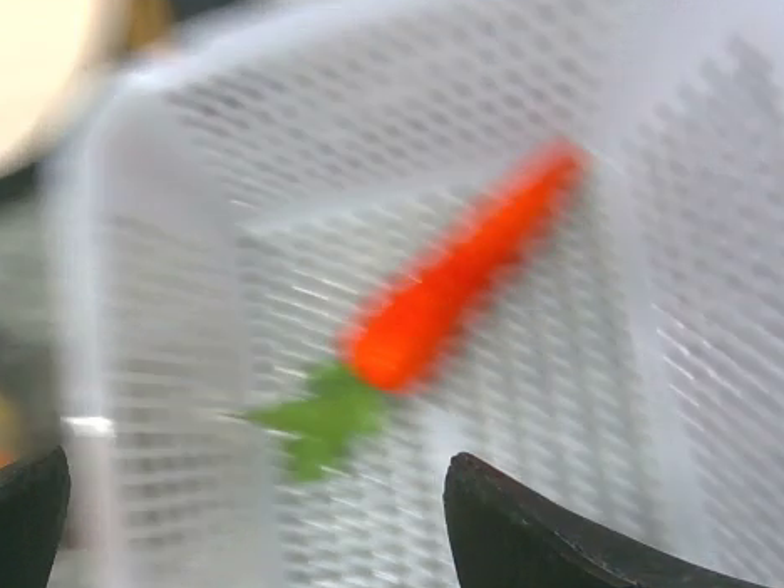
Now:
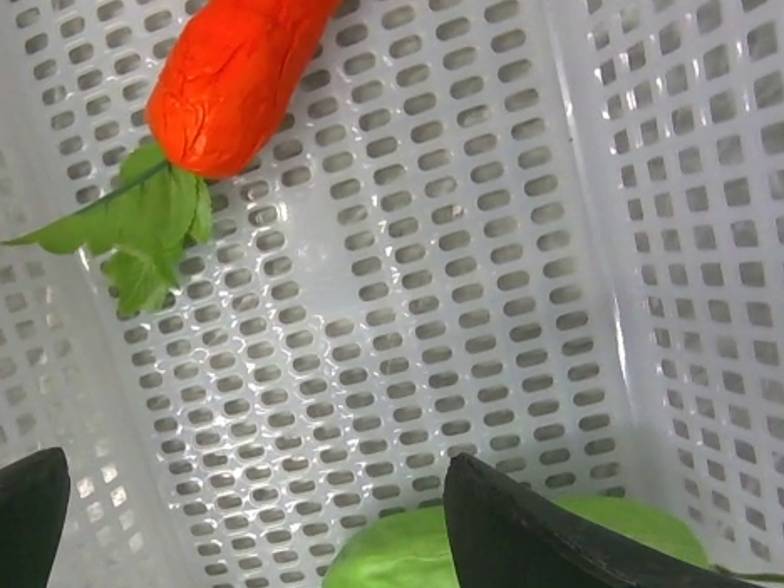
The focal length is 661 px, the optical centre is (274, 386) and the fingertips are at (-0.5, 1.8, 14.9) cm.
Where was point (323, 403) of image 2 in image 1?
[439, 580]
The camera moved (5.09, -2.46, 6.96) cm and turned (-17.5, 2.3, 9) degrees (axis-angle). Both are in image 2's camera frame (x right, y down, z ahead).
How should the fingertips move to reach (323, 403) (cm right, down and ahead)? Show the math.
In image 1: (439, 580)
Lens distortion: small
Corrected for the turn = (439, 580) rotated by (17.5, -2.3, -9) degrees = (417, 348)
Parallax in x = 417 - 323 = 94 px
Pixels from centre = 417 - 274 = 143 px
Depth = (focal length × move right - pixels from centre × move ahead) / parallax = (661 × 5.09 - 143 × 6.96) / 94 = (3364.49 - 995.28) / 94 = 2369.21 / 94 = 25.2 cm
Right of the camera = (x - centre x) × depth / focal length = (323 - 274) × 25.2 / 661 = 1.9 cm
Down from the camera = (y - centre y) × depth / focal length = (403 - 386) × 25.2 / 661 = 0.6 cm
From the fingertips = (right, down, depth) - fingertips = (1.9, 0.6, 25.2) - (-0.5, 1.8, 14.9) = (2.4, -1.2, 10.3) cm
Between the fingers? no
